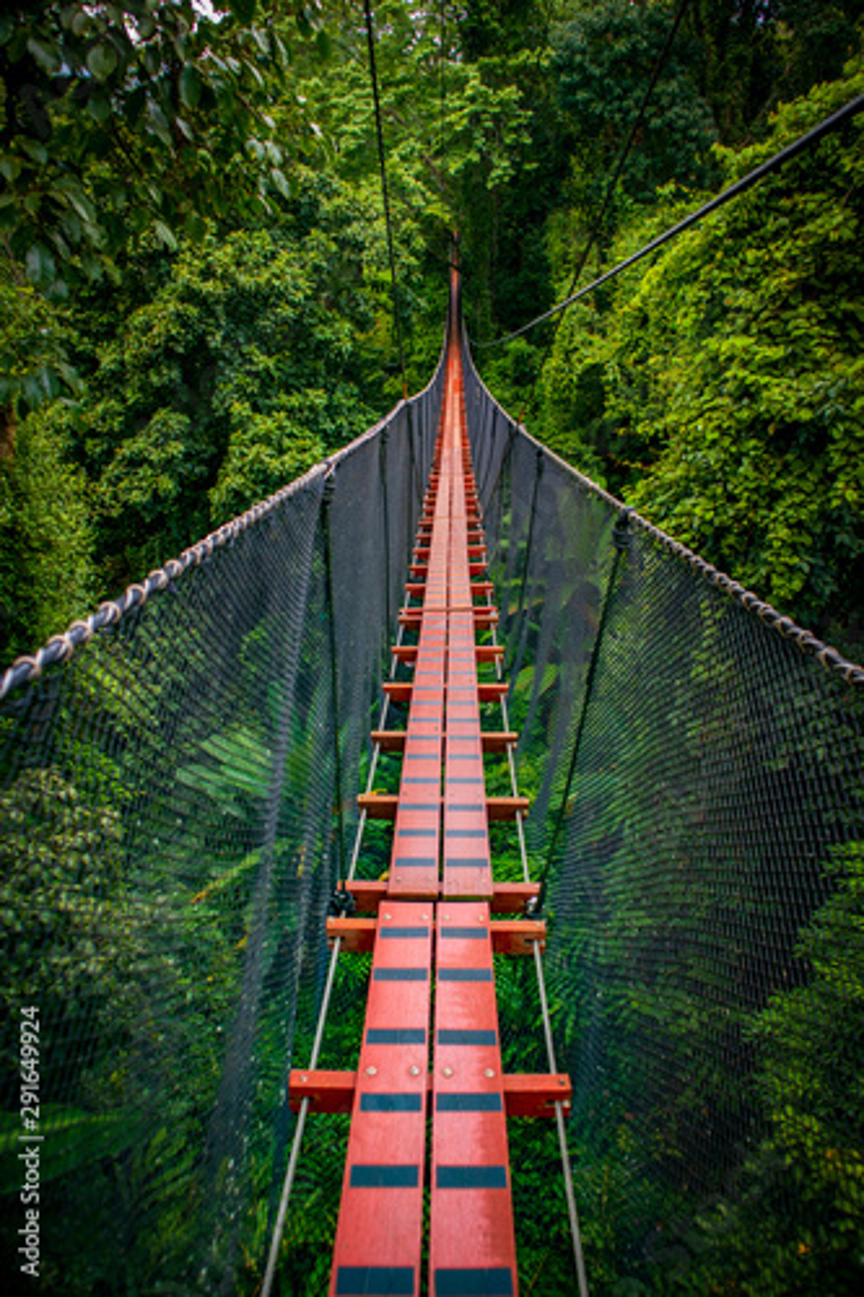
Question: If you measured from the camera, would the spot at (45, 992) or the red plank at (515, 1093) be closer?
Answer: spot at (45, 992)

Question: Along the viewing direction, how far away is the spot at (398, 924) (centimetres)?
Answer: 177

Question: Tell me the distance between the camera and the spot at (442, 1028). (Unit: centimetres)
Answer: 154

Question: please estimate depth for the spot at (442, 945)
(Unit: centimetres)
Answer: 172

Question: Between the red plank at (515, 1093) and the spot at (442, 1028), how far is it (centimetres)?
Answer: 20

